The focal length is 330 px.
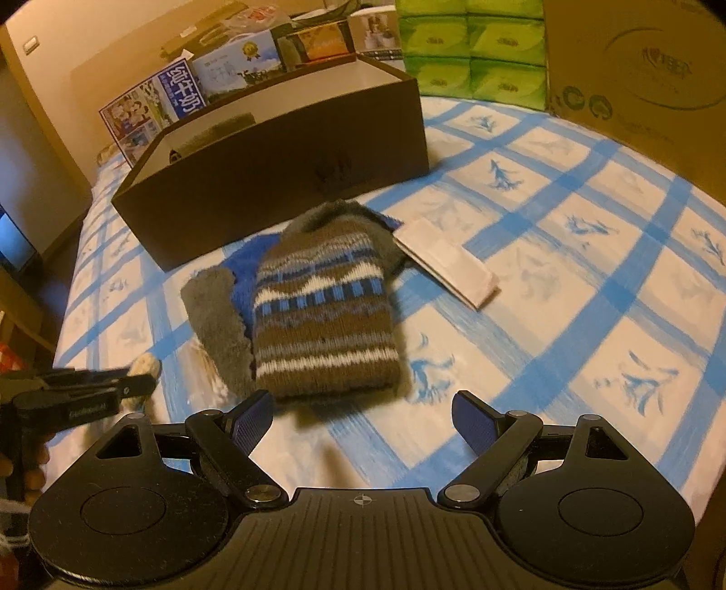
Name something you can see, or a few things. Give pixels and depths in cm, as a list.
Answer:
- grey fuzzy sock (218, 327): 23.0 cm
- brown patterned knit sock (325, 317): 20.9 cm
- brown open box (282, 167): 31.1 cm
- white flat packet (445, 263): 24.9 cm

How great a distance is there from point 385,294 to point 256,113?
429 millimetres

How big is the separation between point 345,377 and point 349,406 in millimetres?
35

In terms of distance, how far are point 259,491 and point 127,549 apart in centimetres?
3.0

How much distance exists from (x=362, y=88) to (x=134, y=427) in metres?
0.56

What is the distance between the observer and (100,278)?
1.344 feet

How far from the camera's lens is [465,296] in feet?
0.78

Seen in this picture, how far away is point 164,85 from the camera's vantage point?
0.65 metres

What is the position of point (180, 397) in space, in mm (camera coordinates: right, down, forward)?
(-153, 71, 250)

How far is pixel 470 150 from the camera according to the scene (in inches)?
14.78

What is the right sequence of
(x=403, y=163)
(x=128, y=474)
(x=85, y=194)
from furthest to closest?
(x=85, y=194)
(x=403, y=163)
(x=128, y=474)

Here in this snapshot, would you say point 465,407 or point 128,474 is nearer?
point 128,474

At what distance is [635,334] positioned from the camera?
191mm

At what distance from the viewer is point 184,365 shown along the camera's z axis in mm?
270

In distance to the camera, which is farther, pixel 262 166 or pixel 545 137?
pixel 545 137

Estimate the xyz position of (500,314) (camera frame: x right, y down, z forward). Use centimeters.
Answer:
(10.0, 0.1, 23.3)

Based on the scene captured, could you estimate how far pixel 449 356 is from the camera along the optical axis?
0.22m

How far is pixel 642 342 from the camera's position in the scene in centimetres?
18.6
